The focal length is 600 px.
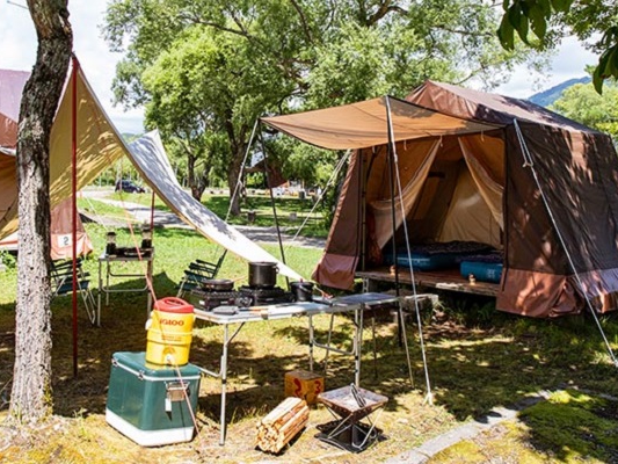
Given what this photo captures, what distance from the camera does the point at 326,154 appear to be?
23.8 m

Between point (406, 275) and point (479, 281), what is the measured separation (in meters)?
0.94

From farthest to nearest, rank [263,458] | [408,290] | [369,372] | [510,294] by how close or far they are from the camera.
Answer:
[408,290], [510,294], [369,372], [263,458]

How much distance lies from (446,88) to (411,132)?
2.77ft

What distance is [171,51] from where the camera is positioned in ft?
54.8

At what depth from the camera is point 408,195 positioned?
745 centimetres

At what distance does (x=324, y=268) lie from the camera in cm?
779

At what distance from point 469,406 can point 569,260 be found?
2.24m

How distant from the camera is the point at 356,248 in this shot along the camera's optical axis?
755cm

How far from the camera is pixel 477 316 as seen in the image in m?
6.59

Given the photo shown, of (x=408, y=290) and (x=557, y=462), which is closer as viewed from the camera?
(x=557, y=462)

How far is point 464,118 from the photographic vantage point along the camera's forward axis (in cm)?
507

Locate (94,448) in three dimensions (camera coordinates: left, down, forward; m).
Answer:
(1.10, 1.11, 3.13)

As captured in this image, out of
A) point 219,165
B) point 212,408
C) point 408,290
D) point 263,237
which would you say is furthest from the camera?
point 219,165

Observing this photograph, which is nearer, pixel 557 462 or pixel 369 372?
pixel 557 462

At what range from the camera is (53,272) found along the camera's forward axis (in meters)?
6.45

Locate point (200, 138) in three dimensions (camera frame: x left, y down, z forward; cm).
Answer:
(448, -384, 2497)

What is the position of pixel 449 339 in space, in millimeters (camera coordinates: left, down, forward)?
(-1404, 1073, 6011)

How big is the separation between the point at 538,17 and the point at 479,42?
497 inches

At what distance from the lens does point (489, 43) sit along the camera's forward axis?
13.6m

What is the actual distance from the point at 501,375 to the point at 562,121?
3747 mm

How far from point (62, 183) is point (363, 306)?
3423mm
